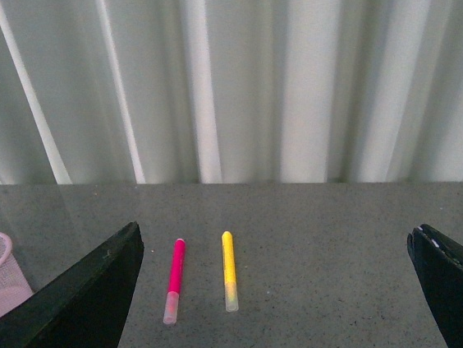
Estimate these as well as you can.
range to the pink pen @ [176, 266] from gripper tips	38.5 centimetres
